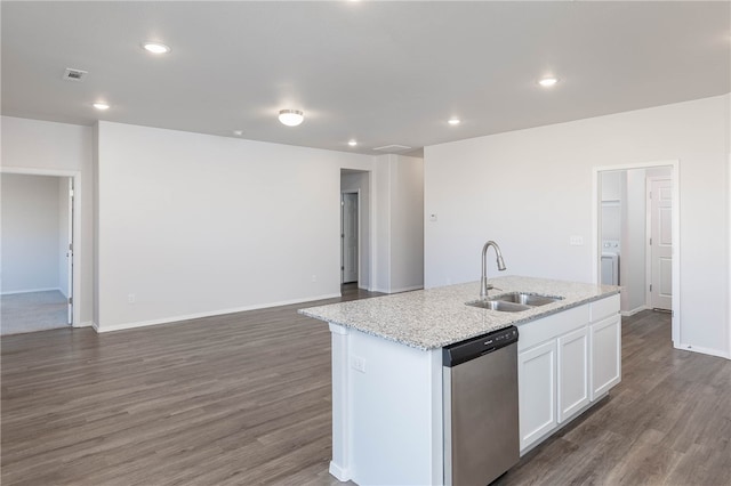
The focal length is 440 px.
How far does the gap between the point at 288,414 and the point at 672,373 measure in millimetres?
3378

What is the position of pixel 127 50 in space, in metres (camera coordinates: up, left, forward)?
(1.39, 1.73, 3.17)

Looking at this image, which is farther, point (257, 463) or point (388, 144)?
point (388, 144)

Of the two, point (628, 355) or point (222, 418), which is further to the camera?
point (628, 355)

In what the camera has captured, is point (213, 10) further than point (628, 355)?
No

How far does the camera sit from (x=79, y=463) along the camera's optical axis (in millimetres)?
2488

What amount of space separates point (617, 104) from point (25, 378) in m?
6.34

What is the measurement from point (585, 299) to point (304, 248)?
5.18 meters

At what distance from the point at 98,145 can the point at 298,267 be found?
334 centimetres

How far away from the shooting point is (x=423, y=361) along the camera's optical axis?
190 cm

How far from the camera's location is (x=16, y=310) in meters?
6.74

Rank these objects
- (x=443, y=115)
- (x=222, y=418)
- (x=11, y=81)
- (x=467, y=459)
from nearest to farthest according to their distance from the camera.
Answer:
(x=467, y=459) < (x=222, y=418) < (x=11, y=81) < (x=443, y=115)

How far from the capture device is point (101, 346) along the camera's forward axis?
4.84 m

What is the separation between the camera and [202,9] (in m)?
2.58

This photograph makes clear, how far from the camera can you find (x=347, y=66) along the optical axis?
352 centimetres

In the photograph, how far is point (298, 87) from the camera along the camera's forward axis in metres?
4.04

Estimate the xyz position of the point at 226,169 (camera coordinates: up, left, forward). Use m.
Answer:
(1.09, 2.06, 6.50)

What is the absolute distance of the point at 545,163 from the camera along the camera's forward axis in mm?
5770

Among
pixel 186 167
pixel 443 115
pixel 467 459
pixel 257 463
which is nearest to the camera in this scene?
pixel 467 459

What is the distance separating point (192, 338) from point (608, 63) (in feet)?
16.4

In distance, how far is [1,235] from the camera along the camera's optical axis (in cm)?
834

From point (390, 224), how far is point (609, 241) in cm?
363

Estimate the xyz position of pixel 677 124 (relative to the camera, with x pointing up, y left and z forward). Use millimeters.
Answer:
(1253, -3311, 4641)
